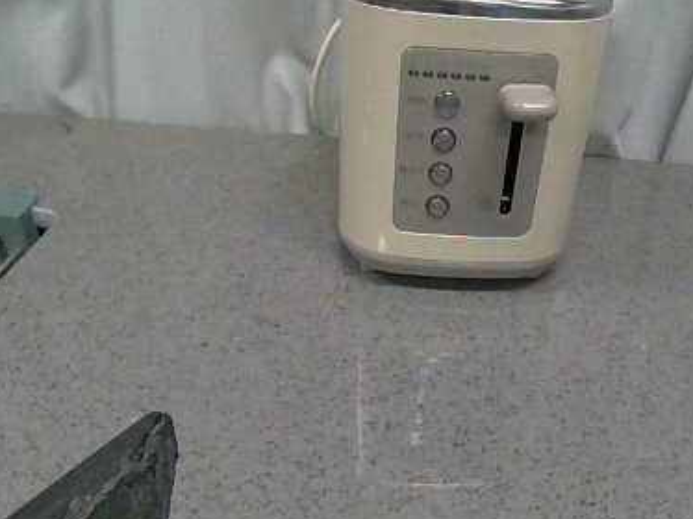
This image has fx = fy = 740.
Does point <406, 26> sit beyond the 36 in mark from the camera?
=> no
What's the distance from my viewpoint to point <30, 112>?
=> 29.4 in
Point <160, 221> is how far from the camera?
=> 22.3 in
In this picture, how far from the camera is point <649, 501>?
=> 13.0 in
